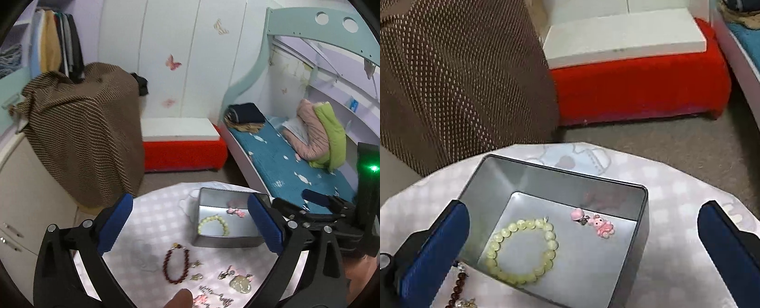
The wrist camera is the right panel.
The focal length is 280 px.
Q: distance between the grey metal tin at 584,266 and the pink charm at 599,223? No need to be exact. 0.04 m
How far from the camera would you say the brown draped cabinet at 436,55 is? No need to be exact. 0.51 m
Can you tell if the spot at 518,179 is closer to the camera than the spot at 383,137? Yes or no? Yes
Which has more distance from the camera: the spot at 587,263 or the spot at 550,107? The spot at 550,107
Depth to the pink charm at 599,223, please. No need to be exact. 0.25 m
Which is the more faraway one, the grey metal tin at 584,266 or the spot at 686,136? The spot at 686,136
